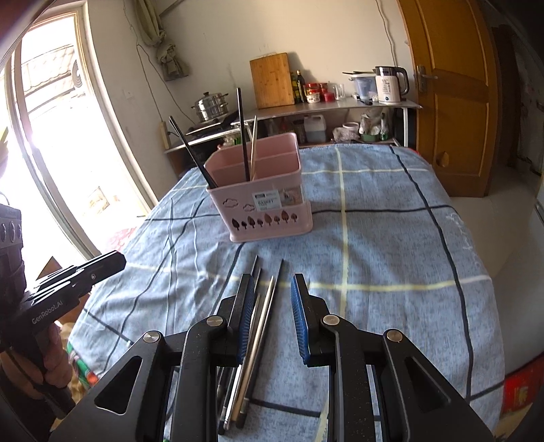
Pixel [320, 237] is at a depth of 0.320 metres.
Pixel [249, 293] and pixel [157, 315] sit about 0.266 metres from each other.
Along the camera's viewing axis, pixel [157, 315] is 0.278 metres out.
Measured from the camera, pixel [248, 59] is 1.260 metres away.
